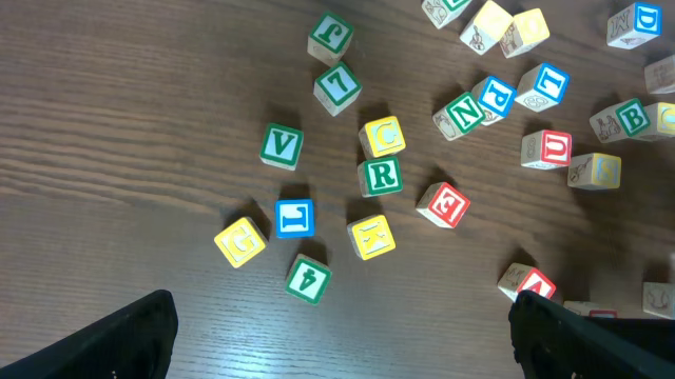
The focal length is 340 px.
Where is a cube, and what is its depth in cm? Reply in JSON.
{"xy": [239, 241], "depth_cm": 27.1}
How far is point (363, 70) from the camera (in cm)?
32.6
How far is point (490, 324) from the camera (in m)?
0.324
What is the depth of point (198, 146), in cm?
30.1
